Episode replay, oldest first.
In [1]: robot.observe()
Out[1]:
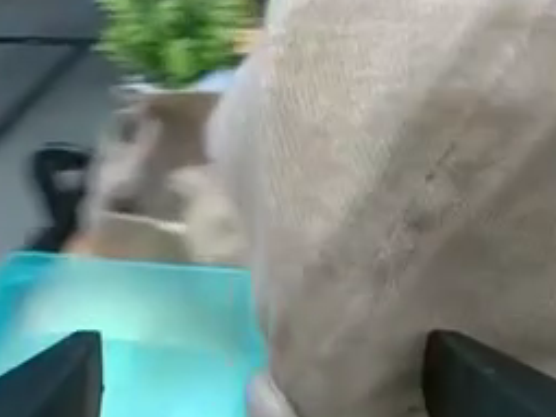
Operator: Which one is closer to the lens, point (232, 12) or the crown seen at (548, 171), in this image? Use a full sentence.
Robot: In the depth comparison of point (232, 12) and the crown seen at (548, 171), the closer one is the crown seen at (548, 171).
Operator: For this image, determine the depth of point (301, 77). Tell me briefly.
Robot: The scene depth at point (301, 77) is 4.1 inches.
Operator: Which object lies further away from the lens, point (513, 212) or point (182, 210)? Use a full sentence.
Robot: In this photo, of point (513, 212) and point (182, 210), the more distant one is point (182, 210).
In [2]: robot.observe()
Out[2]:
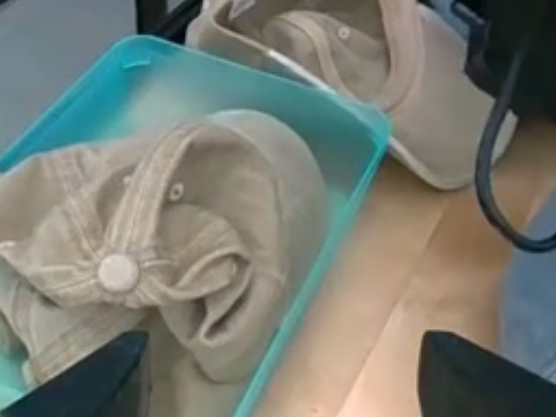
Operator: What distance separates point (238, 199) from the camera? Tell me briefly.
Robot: The scene depth at point (238, 199) is 13.2 inches.
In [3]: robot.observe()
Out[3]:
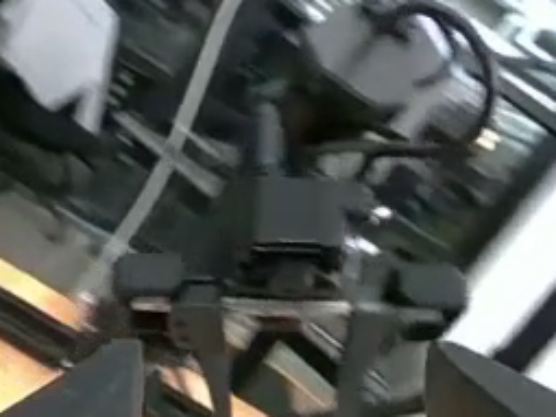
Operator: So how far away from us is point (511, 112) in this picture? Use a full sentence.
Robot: Relative to the camera, point (511, 112) sits at a depth of 148.1 inches.
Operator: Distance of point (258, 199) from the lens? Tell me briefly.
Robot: The camera is separated from point (258, 199) by 14.0 inches.
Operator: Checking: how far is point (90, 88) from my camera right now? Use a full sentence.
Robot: Relative to the camera, point (90, 88) sits at a depth of 133.9 inches.
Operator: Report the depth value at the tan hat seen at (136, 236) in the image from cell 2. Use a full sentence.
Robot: The tan hat seen at (136, 236) in the image from cell 2 is at a depth of 11.3 inches.
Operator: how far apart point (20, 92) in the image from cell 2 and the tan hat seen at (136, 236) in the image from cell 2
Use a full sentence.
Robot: Point (20, 92) in the image from cell 2 and the tan hat seen at (136, 236) in the image from cell 2 are 70.9 inches apart.
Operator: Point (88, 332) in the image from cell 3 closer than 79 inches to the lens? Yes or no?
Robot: Yes
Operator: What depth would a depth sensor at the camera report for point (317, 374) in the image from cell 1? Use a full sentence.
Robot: The z-distance from the camera to point (317, 374) in the image from cell 1 is 4.0 inches.
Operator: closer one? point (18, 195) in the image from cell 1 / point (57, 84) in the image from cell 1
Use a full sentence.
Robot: Of point (57, 84) in the image from cell 1 and point (18, 195) in the image from cell 1, the one nearer the lens is point (18, 195) in the image from cell 1.
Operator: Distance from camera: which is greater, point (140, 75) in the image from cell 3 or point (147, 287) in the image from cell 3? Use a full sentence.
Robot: Of point (140, 75) in the image from cell 3 and point (147, 287) in the image from cell 3, the one with the larger depth is point (140, 75) in the image from cell 3.
